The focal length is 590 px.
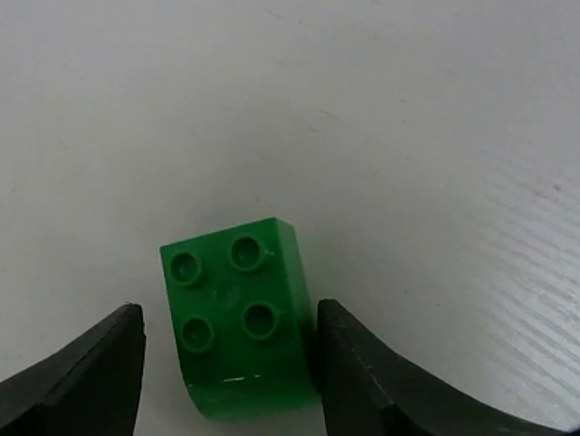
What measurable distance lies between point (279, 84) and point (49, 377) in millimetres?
102

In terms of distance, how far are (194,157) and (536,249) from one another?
0.093 m

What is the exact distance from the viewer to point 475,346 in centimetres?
14.2

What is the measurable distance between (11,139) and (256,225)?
10.1 centimetres

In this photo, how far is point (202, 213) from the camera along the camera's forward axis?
0.164 meters

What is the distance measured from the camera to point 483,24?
5.98 inches

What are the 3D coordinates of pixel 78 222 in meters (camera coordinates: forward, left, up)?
(0.173, 0.064, -0.001)

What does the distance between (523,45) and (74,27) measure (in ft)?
0.431

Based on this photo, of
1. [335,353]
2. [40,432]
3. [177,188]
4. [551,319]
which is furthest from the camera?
[177,188]

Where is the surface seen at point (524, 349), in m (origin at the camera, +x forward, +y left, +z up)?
(0.139, -0.055, -0.031)

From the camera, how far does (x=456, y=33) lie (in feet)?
0.503

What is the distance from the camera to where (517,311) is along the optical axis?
0.141 m

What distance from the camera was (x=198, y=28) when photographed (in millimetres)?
172

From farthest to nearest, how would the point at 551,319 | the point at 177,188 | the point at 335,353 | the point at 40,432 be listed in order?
1. the point at 177,188
2. the point at 551,319
3. the point at 335,353
4. the point at 40,432

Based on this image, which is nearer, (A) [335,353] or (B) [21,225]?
(A) [335,353]

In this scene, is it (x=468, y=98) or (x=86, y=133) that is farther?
(x=86, y=133)

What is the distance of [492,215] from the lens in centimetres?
14.5

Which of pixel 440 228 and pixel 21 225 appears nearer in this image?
pixel 440 228

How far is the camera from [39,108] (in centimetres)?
18.2

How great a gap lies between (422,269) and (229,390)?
56mm

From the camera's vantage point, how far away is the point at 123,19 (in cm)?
17.8

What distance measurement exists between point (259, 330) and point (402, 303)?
0.040 m

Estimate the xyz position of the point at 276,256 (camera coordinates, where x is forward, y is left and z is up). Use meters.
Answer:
(0.129, 0.003, -0.009)
